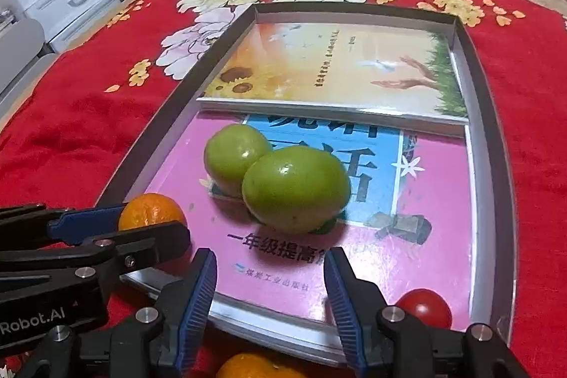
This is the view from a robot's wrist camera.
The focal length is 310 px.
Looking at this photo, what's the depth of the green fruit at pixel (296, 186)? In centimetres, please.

13.2 cm

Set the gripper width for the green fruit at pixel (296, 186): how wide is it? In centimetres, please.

4.7 cm

